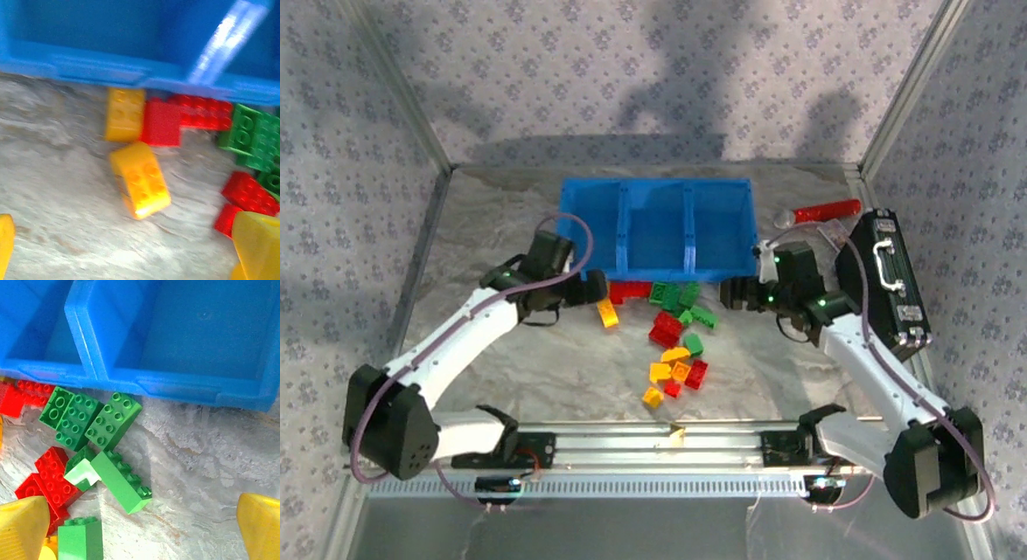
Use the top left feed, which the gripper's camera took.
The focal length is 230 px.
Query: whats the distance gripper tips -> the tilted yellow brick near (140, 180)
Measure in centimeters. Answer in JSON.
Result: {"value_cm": 10}
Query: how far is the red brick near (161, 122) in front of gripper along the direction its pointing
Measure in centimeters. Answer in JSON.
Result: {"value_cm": 12}
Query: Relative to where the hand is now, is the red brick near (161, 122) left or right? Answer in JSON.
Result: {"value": "right"}
